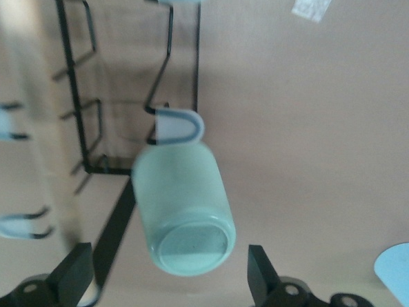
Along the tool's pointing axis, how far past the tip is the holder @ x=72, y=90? 13 cm
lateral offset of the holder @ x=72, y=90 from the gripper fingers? 11 cm to the left
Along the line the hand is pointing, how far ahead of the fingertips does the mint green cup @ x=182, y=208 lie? 1 cm
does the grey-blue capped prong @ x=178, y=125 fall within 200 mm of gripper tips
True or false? true
